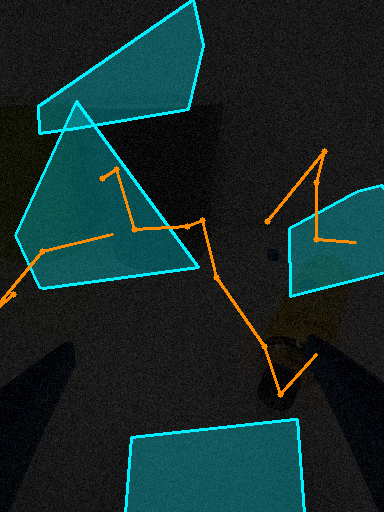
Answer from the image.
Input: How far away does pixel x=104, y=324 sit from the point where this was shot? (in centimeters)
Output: Around 37.5 centimetres.
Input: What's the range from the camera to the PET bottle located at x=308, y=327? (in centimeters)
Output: About 28.2 centimetres from the camera.
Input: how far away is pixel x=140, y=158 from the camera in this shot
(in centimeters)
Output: Estimated at 37.0 centimetres.
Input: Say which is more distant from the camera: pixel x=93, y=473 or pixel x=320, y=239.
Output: That's pixel x=320, y=239.
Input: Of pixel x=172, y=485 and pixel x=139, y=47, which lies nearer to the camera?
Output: Pixel x=172, y=485, by the look of it.
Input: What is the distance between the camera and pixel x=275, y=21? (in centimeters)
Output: Depth: 43.5 centimetres.
